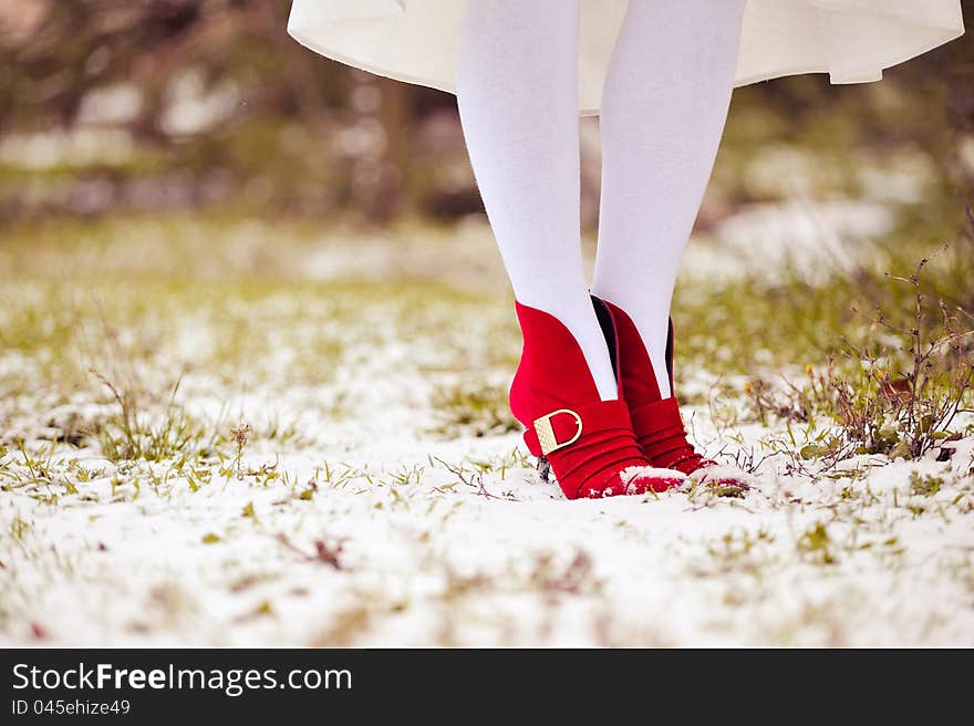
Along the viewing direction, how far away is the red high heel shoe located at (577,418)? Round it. 1.2 m
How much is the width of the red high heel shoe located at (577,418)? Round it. 0.1 m
